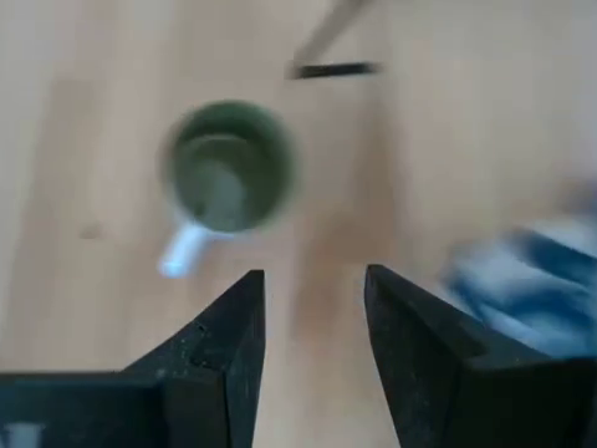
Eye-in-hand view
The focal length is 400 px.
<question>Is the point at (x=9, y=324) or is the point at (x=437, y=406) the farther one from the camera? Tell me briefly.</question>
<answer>Looks like the point at (x=9, y=324).</answer>
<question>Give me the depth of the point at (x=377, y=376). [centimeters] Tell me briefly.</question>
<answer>Close to 39.4 cm.</answer>
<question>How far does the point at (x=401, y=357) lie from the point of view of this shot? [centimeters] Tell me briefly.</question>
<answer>Approximately 8.3 cm.</answer>
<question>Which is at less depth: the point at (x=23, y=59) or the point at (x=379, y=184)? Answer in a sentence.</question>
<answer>Pretty sure it's the point at (x=23, y=59).</answer>
